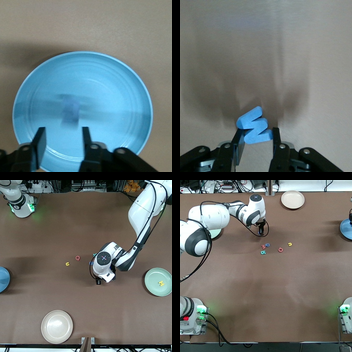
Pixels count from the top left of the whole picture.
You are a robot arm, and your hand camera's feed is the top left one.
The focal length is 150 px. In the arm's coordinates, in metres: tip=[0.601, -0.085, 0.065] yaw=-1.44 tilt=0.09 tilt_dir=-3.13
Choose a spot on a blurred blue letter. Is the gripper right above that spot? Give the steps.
Blurred blue letter: pixel (70, 110)
Where the gripper would land: (66, 110)
Error right in the image ≈ 0.005 m
Error up in the image ≈ 0.000 m
Image right, in the arm's axes = (cos(yaw), sin(yaw)) = (cos(-1.44), sin(-1.44)) = (0.130, -0.991)
Image up, in the arm's axes = (-sin(yaw), cos(yaw)) = (0.991, 0.130)
Move = error right × image right + error up × image up = 0.005 × (0.130, -0.991) + 0.000 × (0.991, 0.130) = (0.001, -0.005) m
New position = tip + move = (0.601, -0.085) + (0.001, -0.005) = (0.602, -0.090) m
Length of the move = √(0.001² + (-0.005)²) = 0.005 m
Lined up (within 0.02 m)? 0.005 < 0.02, so yes
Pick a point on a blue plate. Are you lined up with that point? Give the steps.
Blue plate: pixel (111, 102)
Where the gripper would land: (66, 110)
Error right in the image ≈ 0.067 m
Error up in the image ≈ 0.011 m
Image right, in the arm's axes = (cos(yaw), sin(yaw)) = (cos(-1.44), sin(-1.44)) = (0.130, -0.991)
Image up, in the arm's axes = (-sin(yaw), cos(yaw)) = (0.991, 0.130)
Move = error right × image right + error up × image up = 0.067 × (0.130, -0.991) + 0.011 × (0.991, 0.130) = (0.020, -0.065) m
New position = tip + move = (0.601, -0.085) + (0.020, -0.065) = (0.621, -0.150) m
Length of the move = √(0.020² + (-0.065)²) = 0.068 m
Lined up (within 0.02 m)? 0.068 ≥ 0.02, so no
